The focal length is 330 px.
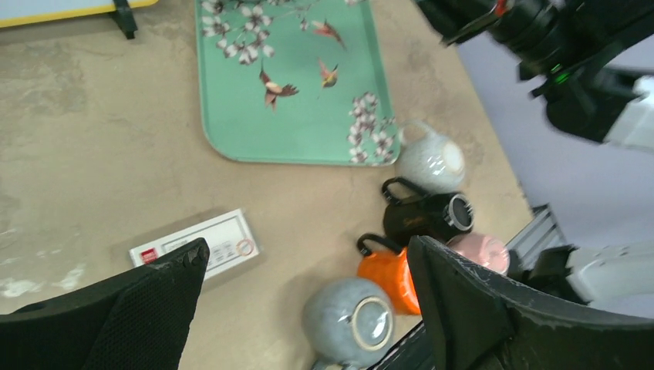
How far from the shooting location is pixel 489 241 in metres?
0.45

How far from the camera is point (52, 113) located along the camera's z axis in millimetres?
321

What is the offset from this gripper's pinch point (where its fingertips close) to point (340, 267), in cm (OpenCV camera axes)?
(1.9, 8.2, 29.8)

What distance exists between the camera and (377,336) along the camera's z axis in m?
0.34

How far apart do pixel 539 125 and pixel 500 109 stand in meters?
0.09

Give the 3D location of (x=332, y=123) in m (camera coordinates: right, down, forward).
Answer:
(0.000, -0.097, 0.498)

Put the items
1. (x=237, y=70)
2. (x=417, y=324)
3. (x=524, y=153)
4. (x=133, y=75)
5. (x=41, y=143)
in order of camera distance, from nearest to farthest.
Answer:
1. (x=41, y=143)
2. (x=133, y=75)
3. (x=237, y=70)
4. (x=417, y=324)
5. (x=524, y=153)

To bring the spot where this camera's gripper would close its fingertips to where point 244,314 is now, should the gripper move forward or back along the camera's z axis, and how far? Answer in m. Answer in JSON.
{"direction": "forward", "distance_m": 0.218}

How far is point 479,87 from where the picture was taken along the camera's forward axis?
2.556 ft

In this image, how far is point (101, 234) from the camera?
31.7cm

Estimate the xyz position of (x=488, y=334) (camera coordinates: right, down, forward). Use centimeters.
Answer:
(4.1, 3.8, 8.7)

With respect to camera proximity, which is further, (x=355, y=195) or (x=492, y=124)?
(x=492, y=124)

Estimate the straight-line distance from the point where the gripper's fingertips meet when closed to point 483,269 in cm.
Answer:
7.1

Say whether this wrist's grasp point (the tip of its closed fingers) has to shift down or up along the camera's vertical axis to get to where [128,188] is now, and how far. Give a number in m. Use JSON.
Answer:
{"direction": "up", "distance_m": 0.025}

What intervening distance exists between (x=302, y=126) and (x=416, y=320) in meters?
0.33

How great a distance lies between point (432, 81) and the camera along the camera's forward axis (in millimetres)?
671

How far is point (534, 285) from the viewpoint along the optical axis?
1.623 feet

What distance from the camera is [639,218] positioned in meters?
0.63

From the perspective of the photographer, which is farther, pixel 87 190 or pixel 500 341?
pixel 87 190

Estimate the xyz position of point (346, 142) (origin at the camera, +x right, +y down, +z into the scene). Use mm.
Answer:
(22, -70, 504)

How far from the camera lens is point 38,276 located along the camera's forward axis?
0.29 meters

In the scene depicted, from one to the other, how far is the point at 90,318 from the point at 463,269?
102 mm

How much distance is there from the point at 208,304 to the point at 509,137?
726mm

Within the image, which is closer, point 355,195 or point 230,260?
point 230,260

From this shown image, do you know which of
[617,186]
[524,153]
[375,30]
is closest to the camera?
[375,30]

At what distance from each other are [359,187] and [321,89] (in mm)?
161

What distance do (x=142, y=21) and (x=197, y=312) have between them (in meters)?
0.34
